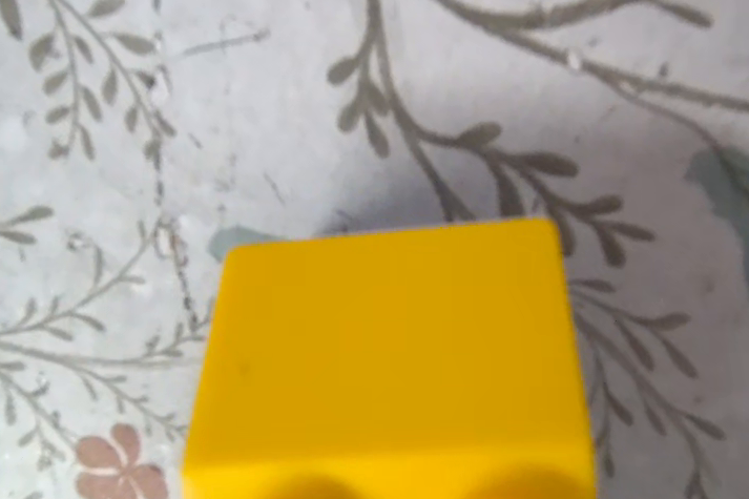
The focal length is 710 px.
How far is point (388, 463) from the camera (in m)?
0.065
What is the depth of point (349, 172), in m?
0.099
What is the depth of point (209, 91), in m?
0.099
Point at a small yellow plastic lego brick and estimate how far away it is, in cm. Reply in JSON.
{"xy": [389, 460], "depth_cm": 6.5}
